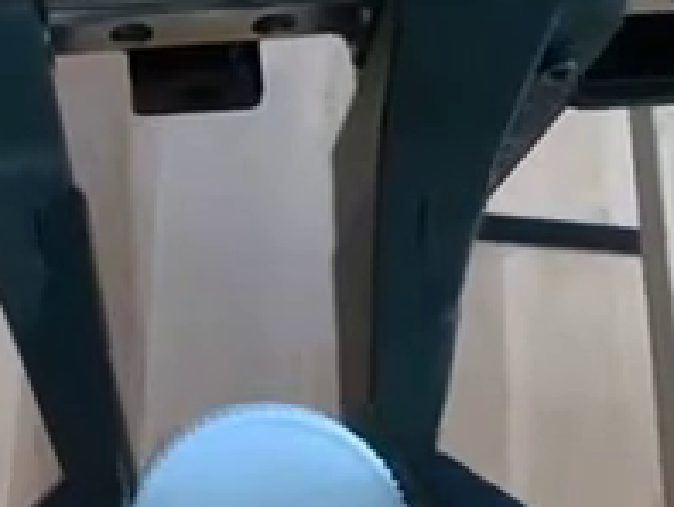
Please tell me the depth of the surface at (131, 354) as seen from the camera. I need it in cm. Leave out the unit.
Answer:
39.2
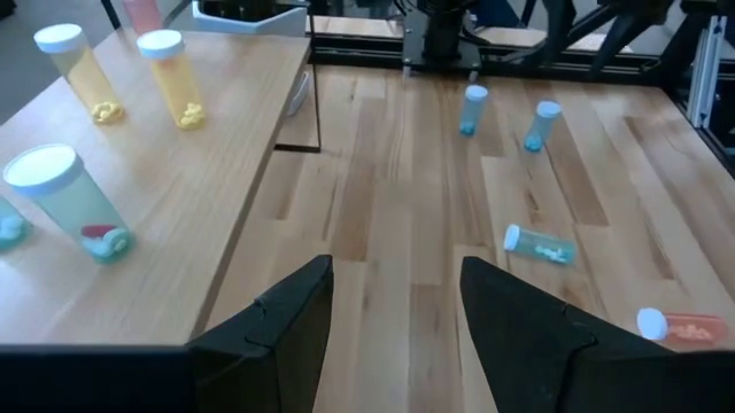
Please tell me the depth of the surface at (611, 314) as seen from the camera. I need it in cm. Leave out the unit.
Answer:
34.1
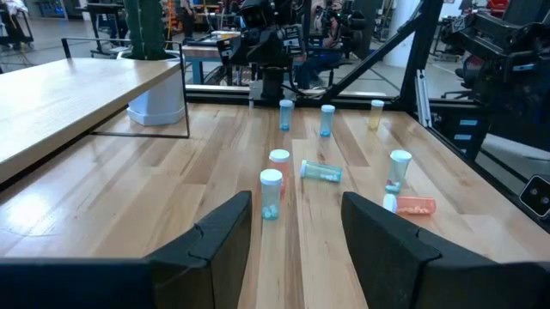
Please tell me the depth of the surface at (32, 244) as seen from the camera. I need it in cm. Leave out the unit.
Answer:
30.2
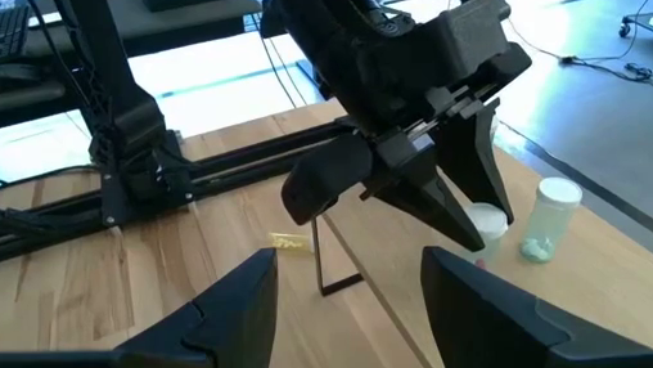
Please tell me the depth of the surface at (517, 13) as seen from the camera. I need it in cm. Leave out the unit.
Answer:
354.3
